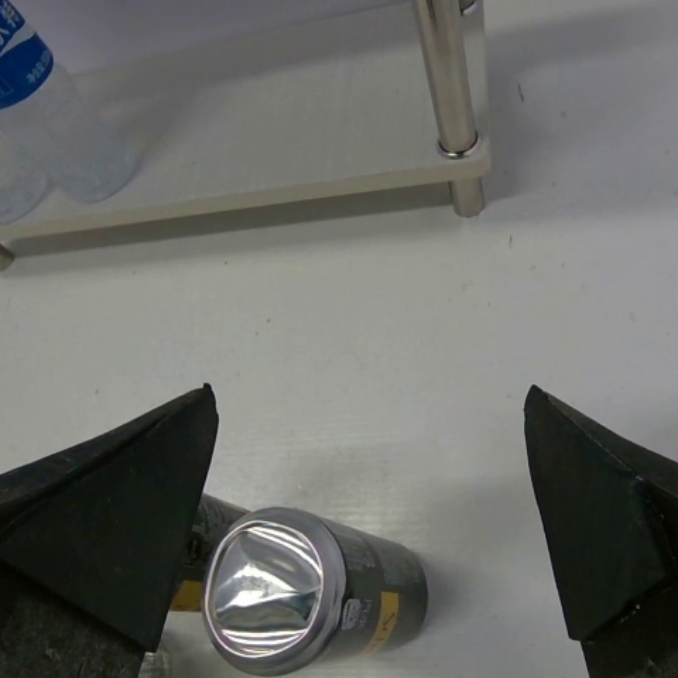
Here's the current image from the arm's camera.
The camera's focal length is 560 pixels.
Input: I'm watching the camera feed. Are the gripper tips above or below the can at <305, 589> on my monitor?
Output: Above.
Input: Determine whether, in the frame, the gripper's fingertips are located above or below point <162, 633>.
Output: Above.
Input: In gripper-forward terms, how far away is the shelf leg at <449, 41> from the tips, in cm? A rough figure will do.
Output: 24 centimetres.
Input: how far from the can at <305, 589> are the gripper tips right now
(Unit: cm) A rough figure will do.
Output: 8 centimetres.
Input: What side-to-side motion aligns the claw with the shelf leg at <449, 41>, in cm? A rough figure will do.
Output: 4 centimetres right.
